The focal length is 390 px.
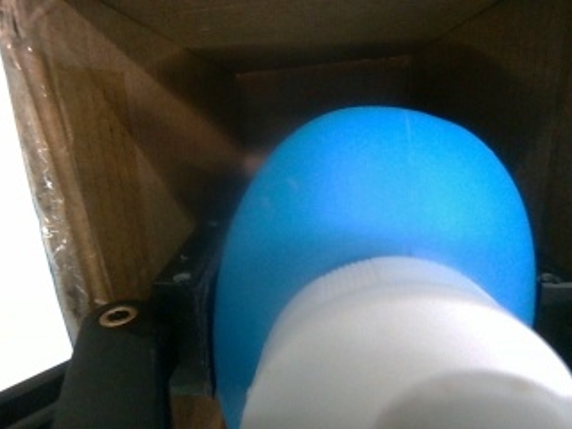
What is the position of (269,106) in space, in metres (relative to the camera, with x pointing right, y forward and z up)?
(-0.009, 0.209, 0.058)

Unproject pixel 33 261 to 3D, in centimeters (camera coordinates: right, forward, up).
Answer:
(-16.4, 26.1, -3.1)

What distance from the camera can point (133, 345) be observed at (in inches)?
2.43

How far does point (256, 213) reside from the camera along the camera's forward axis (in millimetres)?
71

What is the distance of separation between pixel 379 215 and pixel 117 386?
4.7 centimetres

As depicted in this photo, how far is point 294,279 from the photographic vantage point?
0.219 feet

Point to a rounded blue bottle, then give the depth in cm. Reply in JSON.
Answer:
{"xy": [378, 242], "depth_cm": 6.4}

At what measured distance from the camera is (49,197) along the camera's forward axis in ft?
0.20

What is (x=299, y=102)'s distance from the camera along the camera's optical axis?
0.21 metres

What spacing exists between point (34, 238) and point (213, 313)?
23.1cm

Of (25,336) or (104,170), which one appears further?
(25,336)

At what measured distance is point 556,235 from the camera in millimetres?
78

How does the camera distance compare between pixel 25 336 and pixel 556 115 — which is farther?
pixel 25 336

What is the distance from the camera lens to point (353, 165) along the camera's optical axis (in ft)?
0.21

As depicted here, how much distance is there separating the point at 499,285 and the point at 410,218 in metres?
0.02

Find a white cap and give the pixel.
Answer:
(413,356)

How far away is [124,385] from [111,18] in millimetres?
66

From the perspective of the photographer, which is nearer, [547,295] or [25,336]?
[547,295]

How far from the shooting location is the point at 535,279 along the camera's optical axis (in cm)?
7.1
